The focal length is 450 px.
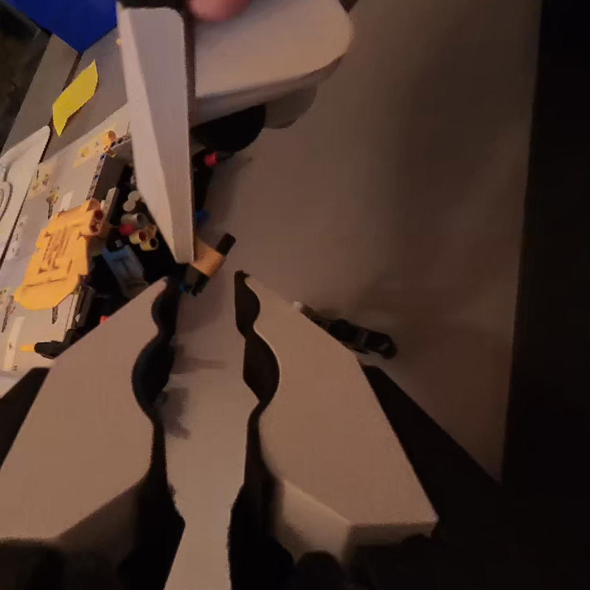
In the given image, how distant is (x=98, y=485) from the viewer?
2.50 inches

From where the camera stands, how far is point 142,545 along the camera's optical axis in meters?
0.195

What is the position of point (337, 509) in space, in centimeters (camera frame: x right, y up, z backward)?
(0.5, -3.2, -6.7)

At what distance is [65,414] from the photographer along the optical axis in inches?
2.94

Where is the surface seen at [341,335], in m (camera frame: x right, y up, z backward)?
(0.015, -0.016, -0.176)

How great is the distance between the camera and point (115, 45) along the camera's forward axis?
496 millimetres

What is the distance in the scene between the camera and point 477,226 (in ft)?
0.599

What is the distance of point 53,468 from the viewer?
0.065 m

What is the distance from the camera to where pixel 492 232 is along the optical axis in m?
0.179

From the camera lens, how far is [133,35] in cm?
10.4

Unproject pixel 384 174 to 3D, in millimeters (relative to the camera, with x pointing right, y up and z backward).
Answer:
(36, 53, -216)

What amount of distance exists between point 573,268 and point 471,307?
0.034m

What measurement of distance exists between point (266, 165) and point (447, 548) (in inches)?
9.01

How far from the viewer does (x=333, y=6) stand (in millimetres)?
123
